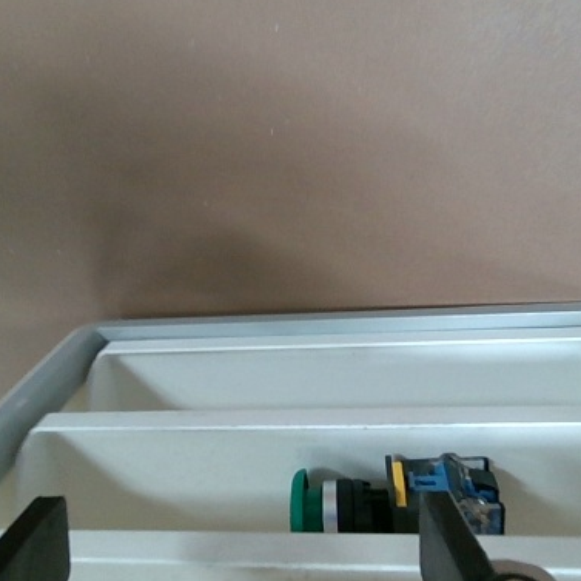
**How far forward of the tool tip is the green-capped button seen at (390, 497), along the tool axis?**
5.1 centimeters

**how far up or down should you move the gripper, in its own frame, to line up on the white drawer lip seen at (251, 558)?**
down 2.1 centimeters

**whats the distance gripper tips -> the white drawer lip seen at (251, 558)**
2.3 centimeters

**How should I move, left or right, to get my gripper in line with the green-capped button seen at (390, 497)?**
right

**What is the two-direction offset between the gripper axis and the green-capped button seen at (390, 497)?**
right 4.9 centimeters; down 2.1 centimeters

